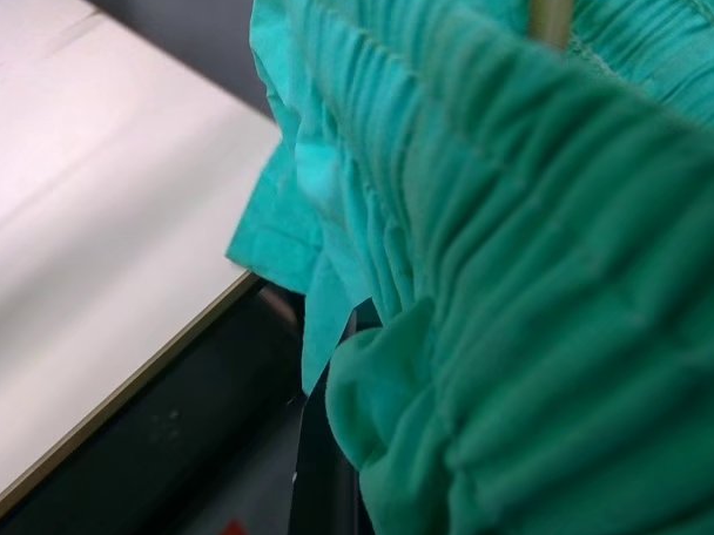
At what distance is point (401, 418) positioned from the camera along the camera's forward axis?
6.4 centimetres

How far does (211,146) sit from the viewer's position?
0.385 m

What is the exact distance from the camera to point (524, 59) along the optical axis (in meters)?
0.065

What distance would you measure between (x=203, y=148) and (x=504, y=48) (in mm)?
357

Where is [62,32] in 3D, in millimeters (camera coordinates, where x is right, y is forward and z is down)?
(-312, 482, -250)

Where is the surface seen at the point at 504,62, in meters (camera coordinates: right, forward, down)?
(0.021, 0.066, -0.029)

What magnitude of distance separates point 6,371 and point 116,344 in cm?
6.5

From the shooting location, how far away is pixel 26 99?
421 mm

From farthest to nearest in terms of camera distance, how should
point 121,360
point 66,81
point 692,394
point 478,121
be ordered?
point 66,81 → point 121,360 → point 478,121 → point 692,394

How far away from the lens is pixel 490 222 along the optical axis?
0.213 feet

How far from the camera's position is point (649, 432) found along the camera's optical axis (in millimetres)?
49

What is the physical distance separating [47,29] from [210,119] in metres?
0.249

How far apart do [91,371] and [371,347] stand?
0.951 ft

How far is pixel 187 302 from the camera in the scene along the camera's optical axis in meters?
0.321

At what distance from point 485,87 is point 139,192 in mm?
349

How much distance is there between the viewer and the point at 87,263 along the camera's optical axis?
0.324 m

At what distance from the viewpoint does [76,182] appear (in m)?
0.366

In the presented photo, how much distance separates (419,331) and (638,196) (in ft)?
0.107

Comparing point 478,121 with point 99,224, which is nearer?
point 478,121

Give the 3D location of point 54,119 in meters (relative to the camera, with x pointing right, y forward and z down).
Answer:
(-0.269, 0.405, -0.133)

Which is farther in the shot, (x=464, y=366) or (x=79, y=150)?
(x=79, y=150)

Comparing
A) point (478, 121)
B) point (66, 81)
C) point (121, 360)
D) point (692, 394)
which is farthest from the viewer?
point (66, 81)

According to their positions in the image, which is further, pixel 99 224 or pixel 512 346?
pixel 99 224
